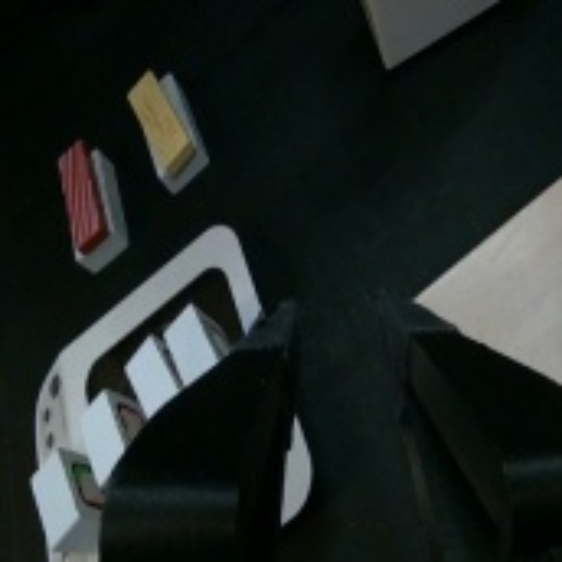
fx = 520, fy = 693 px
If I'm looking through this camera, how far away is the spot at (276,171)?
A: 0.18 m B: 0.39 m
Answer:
B
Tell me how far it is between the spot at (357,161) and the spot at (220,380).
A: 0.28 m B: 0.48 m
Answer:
A
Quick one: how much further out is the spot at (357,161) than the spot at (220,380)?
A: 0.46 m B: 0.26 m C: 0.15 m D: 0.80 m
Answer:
B
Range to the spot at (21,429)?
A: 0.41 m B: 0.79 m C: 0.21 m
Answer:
A
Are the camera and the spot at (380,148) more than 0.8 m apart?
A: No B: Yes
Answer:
A
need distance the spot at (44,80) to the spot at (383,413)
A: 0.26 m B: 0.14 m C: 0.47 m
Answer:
C
